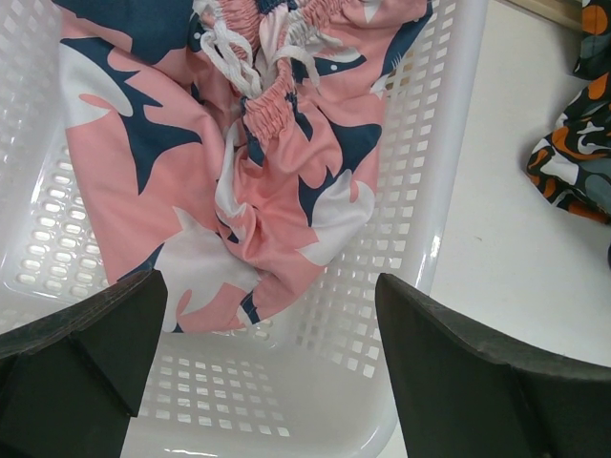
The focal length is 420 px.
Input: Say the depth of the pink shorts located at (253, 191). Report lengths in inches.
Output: 10.5
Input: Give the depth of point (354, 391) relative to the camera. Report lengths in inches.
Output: 9.0
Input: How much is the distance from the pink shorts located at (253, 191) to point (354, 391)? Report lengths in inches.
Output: 5.3
